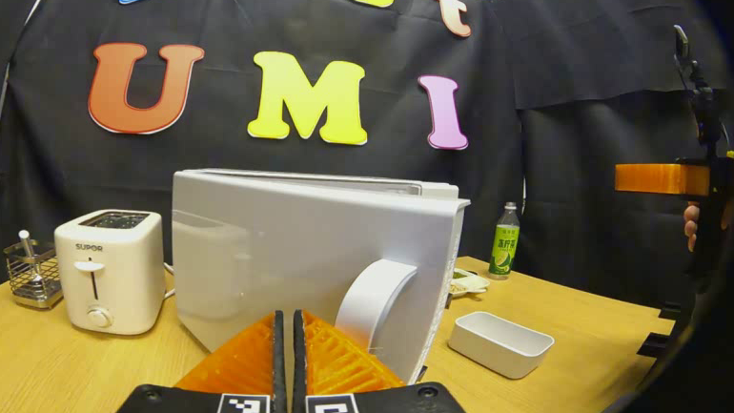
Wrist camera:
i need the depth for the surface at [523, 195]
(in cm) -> It's roughly 120.3 centimeters from the lens.
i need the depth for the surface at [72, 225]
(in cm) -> It's roughly 25.0 centimeters from the lens.
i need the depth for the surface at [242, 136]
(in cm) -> It's roughly 74.0 centimeters from the lens.
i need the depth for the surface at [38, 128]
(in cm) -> It's roughly 42.2 centimeters from the lens.
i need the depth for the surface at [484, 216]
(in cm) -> It's roughly 112.1 centimeters from the lens.
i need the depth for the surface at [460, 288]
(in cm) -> It's roughly 62.6 centimeters from the lens.
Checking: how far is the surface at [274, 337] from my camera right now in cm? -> I'd estimate 12.3 centimeters.
